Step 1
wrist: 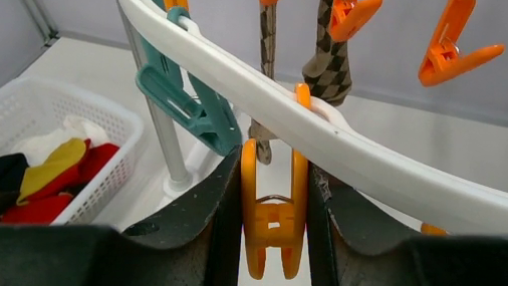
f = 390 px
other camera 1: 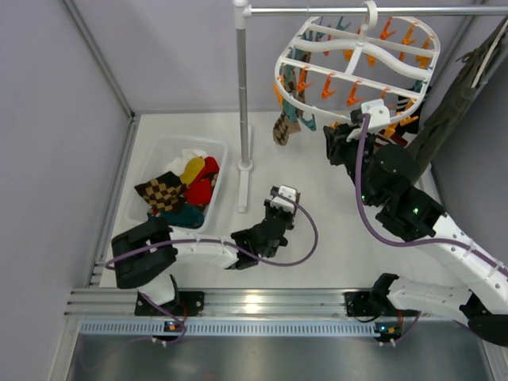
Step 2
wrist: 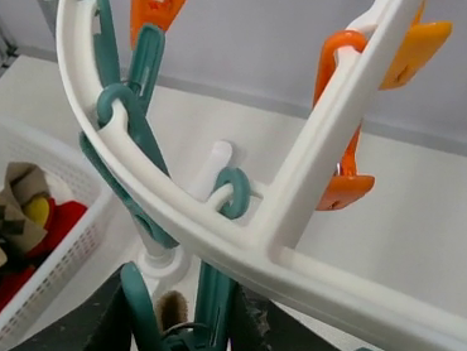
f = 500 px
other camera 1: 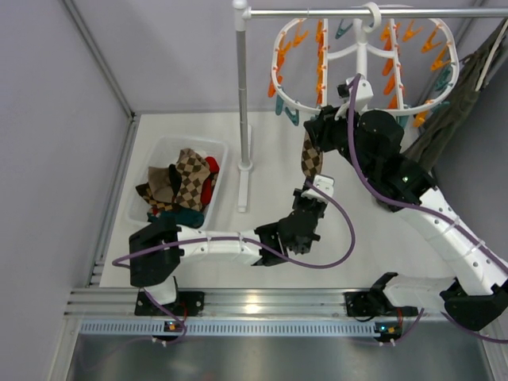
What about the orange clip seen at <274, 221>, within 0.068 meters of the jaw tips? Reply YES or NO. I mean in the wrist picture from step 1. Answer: YES.
